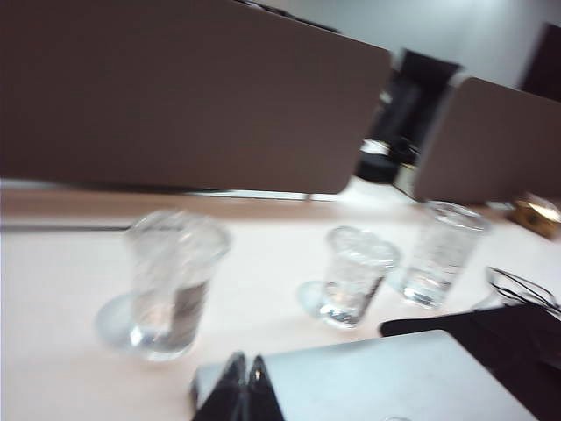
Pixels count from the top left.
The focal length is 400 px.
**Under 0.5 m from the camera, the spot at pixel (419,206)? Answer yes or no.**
No

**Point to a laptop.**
(386,378)

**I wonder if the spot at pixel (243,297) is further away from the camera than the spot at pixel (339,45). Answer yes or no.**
No

